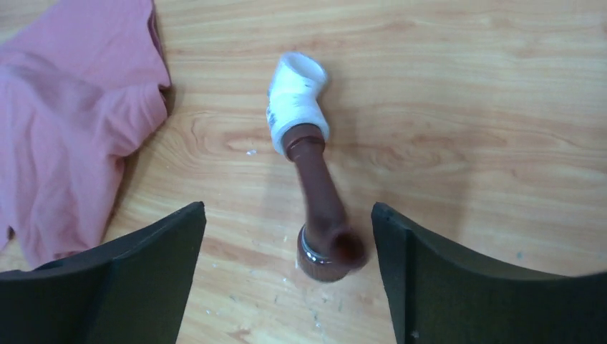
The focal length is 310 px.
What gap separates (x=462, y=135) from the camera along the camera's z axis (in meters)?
0.192

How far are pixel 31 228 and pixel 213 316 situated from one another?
0.771 ft

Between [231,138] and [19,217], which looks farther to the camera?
[19,217]

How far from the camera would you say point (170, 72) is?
0.306m

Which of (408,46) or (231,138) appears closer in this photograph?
(408,46)

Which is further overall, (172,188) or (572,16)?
(172,188)

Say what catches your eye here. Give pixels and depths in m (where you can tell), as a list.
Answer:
- white plastic fitting (297,102): 0.198 m
- dark reddish-brown tap (321,201)
- pink cloth (72,122): 0.292 m

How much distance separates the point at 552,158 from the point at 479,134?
40mm

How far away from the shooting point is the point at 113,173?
0.286 m

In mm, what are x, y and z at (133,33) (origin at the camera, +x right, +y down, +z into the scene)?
(-179, -147, 327)

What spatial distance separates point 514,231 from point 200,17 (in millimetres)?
309

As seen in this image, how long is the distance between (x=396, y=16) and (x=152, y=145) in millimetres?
250

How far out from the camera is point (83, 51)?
365 millimetres

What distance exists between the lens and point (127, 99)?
0.283 meters

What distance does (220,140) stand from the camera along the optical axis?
27.2cm

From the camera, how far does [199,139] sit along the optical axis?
283 millimetres

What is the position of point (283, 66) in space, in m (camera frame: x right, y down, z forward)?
(-0.012, -0.071, 0.211)

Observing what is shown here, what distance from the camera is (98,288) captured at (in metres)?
0.072
